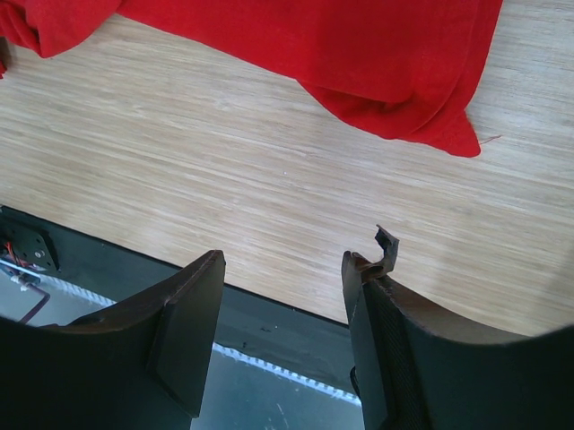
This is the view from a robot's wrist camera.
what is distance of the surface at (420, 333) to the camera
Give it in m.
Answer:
About 0.063 m.
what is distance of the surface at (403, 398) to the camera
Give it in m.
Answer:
About 0.072 m.
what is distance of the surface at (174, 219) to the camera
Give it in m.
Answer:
About 0.336 m.
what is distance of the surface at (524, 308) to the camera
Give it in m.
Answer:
About 0.259 m.
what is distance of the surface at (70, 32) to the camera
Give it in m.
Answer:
About 0.220 m.
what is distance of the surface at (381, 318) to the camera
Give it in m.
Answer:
About 0.089 m.
